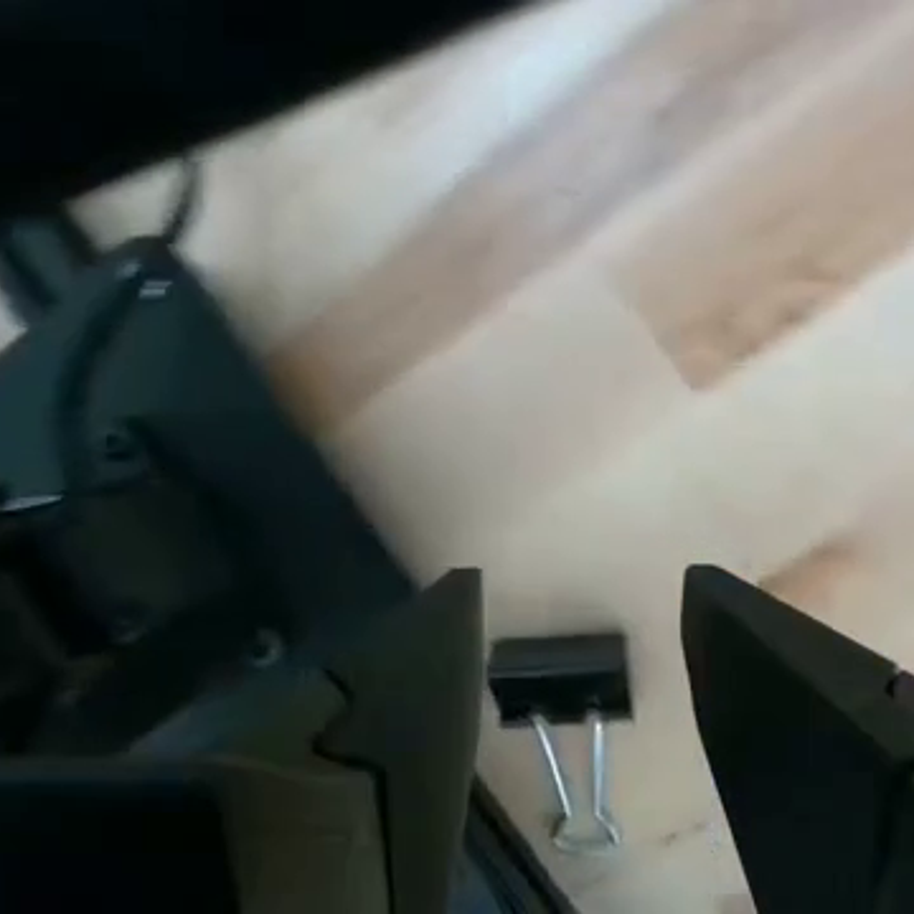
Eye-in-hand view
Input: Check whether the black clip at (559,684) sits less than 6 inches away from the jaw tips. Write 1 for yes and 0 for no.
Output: 1
